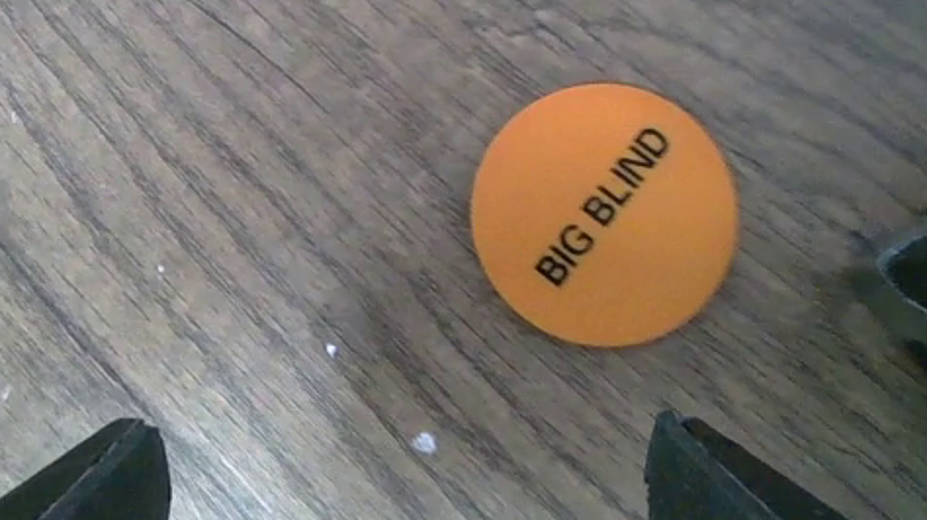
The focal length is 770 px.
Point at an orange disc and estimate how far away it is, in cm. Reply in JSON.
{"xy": [603, 200], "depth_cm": 14.1}
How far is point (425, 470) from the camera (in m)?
0.140
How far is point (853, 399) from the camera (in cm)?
13.6
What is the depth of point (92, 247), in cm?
15.0
